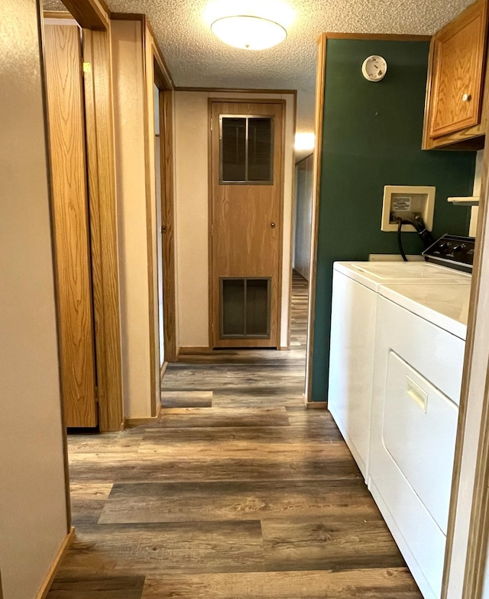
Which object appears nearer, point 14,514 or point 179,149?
point 14,514

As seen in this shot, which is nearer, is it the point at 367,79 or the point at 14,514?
the point at 14,514

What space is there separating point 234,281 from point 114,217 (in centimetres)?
167

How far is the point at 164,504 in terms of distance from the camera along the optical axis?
185 centimetres

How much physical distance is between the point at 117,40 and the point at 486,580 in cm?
249

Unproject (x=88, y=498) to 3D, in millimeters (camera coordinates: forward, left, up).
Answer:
(1878, 655, -836)

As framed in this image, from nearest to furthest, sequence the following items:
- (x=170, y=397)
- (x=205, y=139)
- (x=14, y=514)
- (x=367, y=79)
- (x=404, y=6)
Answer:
(x=14, y=514) → (x=404, y=6) → (x=367, y=79) → (x=170, y=397) → (x=205, y=139)

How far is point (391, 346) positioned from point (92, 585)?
51.2 inches

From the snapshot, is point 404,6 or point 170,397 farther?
point 170,397

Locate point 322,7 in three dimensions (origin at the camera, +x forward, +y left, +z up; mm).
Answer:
(2051, -355, 1340)

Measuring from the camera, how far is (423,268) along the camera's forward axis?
2262 mm

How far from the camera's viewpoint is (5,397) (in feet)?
3.69

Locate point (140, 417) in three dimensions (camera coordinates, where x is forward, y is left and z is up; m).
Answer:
(2.53, 0.58, -0.66)

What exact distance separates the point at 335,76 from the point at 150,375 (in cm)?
192

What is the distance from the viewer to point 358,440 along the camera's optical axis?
2.06 m

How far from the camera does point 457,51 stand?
7.02 feet

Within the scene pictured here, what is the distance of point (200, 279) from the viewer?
12.3 feet

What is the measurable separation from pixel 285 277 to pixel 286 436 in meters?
1.65

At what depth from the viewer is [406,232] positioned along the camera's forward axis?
261 centimetres

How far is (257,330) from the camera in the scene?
3883mm

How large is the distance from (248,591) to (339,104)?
2.31m

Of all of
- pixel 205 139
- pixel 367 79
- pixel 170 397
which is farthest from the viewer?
pixel 205 139

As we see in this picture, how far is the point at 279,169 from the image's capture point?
3.60 metres
